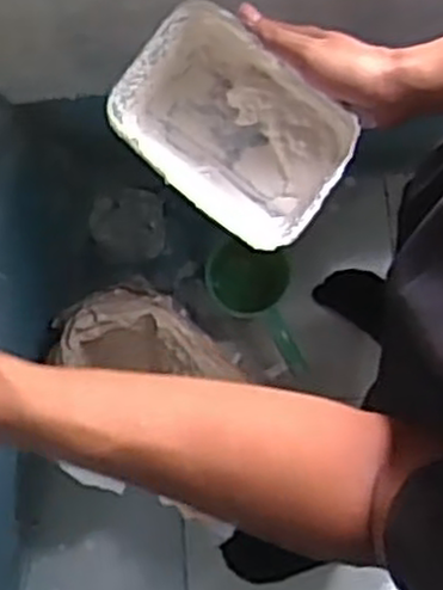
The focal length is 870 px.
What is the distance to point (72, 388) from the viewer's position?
18.06 inches

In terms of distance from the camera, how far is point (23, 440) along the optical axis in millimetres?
456

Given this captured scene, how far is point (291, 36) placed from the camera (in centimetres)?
59.0

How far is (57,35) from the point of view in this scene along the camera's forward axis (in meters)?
0.830

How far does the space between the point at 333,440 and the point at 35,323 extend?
93.4 centimetres

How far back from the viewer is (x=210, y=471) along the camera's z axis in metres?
0.464

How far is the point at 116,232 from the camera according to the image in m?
1.476

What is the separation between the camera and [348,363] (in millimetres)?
1417

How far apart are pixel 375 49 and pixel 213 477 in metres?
0.308

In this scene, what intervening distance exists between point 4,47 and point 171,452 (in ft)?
1.781

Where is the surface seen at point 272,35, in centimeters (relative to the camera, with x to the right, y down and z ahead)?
(3.6, -18.2, 59.1)

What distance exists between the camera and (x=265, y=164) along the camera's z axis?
65.8cm

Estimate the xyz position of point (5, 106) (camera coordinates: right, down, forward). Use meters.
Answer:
(-0.257, -0.223, 1.001)

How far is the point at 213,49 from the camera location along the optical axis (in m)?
0.658

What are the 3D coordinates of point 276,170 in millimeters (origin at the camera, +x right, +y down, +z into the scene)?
(42, -96, 658)
